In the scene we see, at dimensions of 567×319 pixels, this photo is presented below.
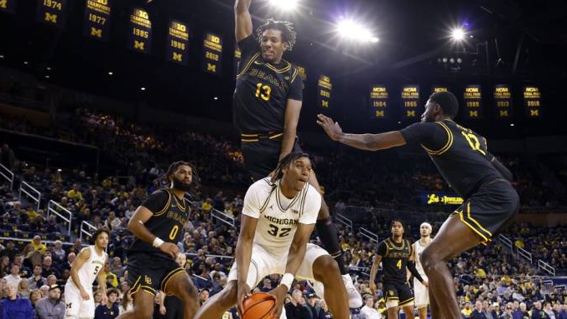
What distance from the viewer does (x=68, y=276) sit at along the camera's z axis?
11.1 m

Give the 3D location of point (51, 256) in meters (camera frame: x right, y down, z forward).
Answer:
(-4.66, 1.96, 11.65)

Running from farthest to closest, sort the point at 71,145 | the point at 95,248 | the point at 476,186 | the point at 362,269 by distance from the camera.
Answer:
the point at 71,145 → the point at 362,269 → the point at 95,248 → the point at 476,186

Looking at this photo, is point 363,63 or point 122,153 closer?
point 122,153

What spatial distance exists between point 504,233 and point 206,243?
19.9 m

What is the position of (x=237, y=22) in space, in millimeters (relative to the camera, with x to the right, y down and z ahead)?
(-413, -1223, 5166)

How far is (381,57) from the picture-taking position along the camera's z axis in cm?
2923

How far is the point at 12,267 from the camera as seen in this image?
32.4 ft

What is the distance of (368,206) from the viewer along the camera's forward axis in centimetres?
2930

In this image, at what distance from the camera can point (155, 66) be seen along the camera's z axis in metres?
25.1

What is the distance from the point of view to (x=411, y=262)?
9510 millimetres

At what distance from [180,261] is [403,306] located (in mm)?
3800

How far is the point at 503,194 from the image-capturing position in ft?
15.5

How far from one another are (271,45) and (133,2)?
19.0 m

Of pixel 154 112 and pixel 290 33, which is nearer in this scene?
pixel 290 33

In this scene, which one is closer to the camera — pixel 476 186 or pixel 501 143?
pixel 476 186

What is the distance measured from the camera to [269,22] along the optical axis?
520 cm

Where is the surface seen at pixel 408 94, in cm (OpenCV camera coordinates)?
(735, -381, 3353)

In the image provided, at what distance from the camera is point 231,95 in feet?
97.2

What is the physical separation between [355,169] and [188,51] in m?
14.2

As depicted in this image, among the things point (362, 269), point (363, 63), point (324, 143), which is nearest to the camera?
point (362, 269)

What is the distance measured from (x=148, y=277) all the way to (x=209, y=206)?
15058 millimetres

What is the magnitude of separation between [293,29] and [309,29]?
21.2 m
